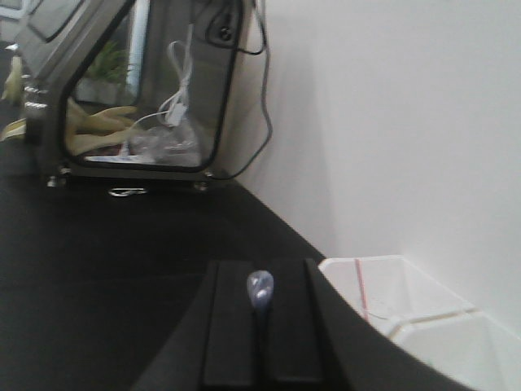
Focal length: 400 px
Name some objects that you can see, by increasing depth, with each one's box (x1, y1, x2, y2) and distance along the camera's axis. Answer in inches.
white plastic bin: [392, 313, 521, 391]; 23.9 in
white plastic bin: [319, 256, 475, 336]; 28.2 in
white cable: [129, 24, 194, 130]; 39.9 in
clear plastic bag: [129, 116, 202, 167]; 42.7 in
yellow rubber glove: [0, 99, 141, 156]; 46.2 in

